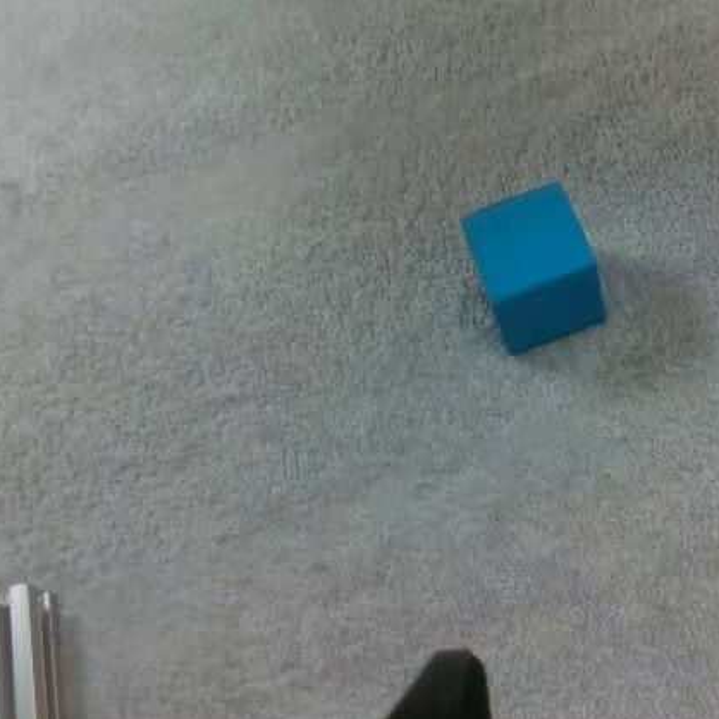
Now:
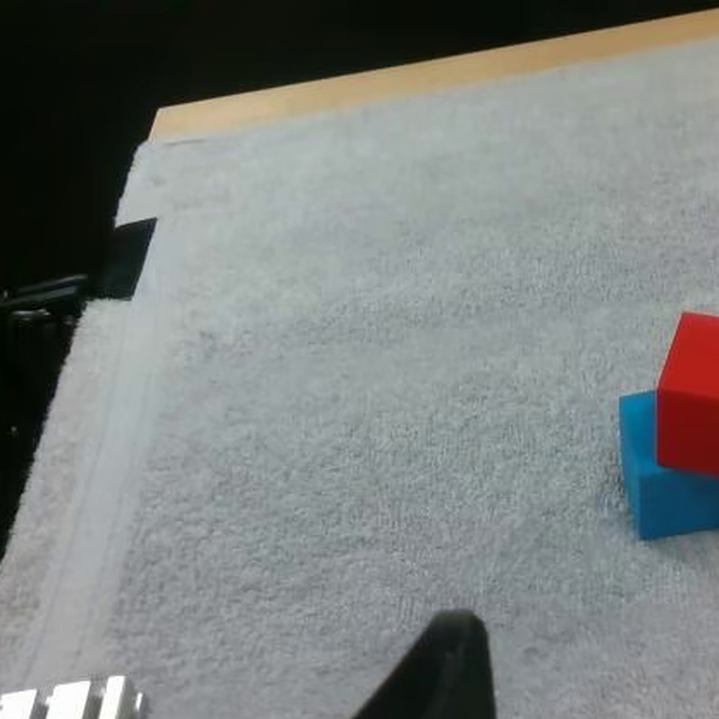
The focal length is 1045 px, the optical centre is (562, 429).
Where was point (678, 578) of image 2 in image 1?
[552, 389]
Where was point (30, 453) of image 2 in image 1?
out of view
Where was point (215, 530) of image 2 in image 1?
[76, 410]
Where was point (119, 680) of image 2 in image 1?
[21, 589]
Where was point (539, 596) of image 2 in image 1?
[420, 429]
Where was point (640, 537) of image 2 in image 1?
[510, 352]
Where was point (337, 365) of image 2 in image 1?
[160, 201]
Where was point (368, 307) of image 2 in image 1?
[178, 125]
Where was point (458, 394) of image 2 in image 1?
[297, 218]
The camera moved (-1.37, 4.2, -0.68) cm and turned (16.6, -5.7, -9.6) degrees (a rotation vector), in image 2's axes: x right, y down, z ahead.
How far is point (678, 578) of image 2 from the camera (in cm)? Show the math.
Match in image 1: (552, 389)
Lens distortion: small
Without the rotation = (552, 389) rotated by (-16.6, 5.7, 9.6) degrees = (639, 705)
Shift in y = 705 - 578 = 127 px
Pixels from centre = 705 - 429 = 276 px
Depth = (focal length · move down - pixels from centre · move ahead) / shift = (1045 · 4.2 - 276 · (-0.68)) / 127 = (4389 - (-187.68)) / 127 = 4576.68 / 127 = 36.0 cm
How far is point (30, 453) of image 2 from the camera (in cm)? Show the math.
Match in image 1: out of view, so can't triangulate
Depth ≈ 47.2 cm
